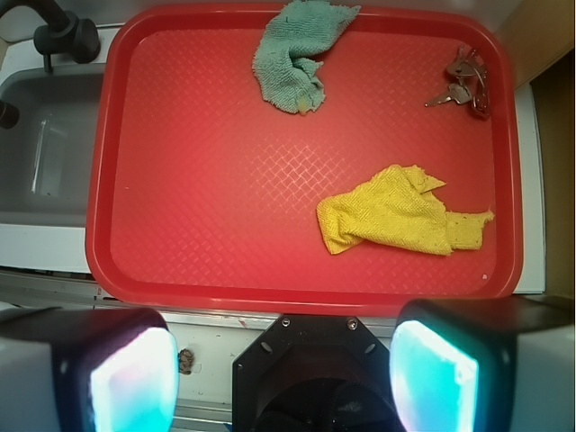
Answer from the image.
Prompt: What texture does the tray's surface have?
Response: The tray's surface has a fine crosshatched texture.

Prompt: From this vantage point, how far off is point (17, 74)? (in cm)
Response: 33.2

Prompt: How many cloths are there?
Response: There are two cloths.

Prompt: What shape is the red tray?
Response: It is a rectangle with rounded corners.

